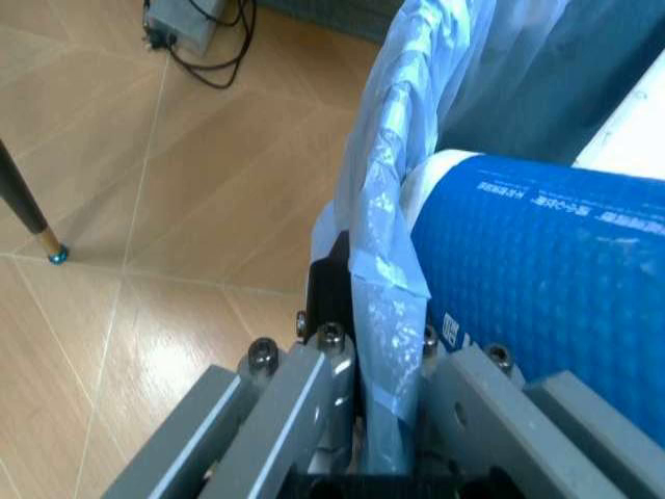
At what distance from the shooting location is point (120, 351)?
2.251 feet

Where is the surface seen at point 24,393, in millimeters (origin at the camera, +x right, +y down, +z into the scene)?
(-577, 202, 634)

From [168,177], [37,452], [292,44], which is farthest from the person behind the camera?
[292,44]

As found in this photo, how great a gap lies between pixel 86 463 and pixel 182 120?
1.926ft

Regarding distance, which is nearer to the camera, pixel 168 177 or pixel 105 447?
pixel 105 447

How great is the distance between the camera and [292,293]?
0.795m

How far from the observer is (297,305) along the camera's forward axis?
0.787 metres

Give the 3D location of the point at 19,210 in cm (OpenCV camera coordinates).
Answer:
(-46.4, -4.4, 50.1)

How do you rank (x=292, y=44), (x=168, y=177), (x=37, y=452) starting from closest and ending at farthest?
(x=37, y=452)
(x=168, y=177)
(x=292, y=44)

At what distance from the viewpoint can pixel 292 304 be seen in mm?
785

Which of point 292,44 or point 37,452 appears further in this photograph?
point 292,44

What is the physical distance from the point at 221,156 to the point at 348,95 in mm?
381

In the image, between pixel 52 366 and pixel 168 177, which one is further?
pixel 168 177

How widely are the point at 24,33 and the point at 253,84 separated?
21.07 inches

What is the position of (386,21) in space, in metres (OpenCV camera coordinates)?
(0.161, -0.500, 0.985)

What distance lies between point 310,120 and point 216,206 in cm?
30.8

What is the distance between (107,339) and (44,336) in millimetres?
113

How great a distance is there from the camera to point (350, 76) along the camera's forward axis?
990 millimetres

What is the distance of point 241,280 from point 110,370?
0.289m

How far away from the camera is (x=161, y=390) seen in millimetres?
687

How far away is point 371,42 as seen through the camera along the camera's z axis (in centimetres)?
103.6

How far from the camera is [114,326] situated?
69.6 centimetres

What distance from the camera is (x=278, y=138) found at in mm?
885
